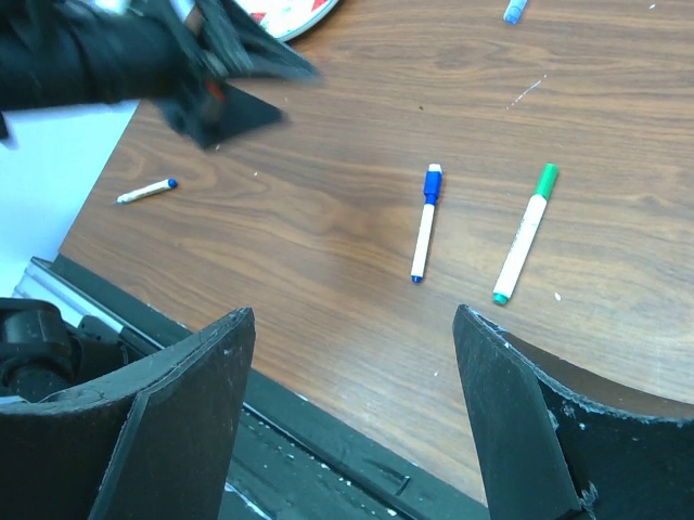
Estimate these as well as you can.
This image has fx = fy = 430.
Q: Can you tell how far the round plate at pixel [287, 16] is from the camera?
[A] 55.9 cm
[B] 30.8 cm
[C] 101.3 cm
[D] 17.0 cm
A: [A]
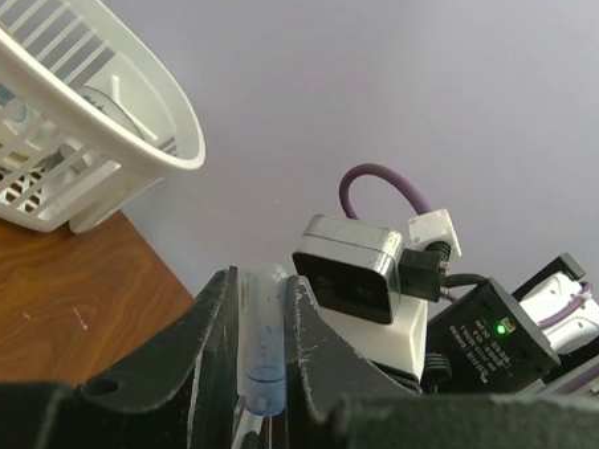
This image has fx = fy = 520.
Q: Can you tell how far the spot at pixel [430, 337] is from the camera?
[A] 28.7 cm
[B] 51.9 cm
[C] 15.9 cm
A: [A]
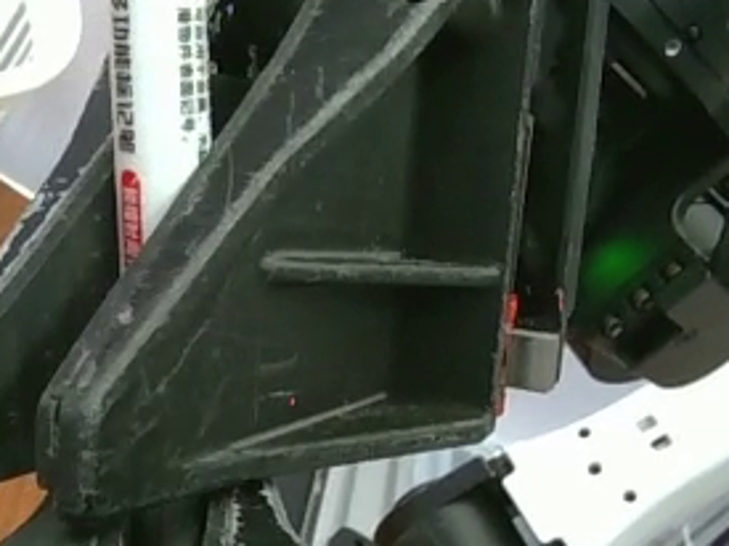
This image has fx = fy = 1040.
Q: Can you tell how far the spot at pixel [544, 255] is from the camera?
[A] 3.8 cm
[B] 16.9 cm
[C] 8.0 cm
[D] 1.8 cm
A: [B]
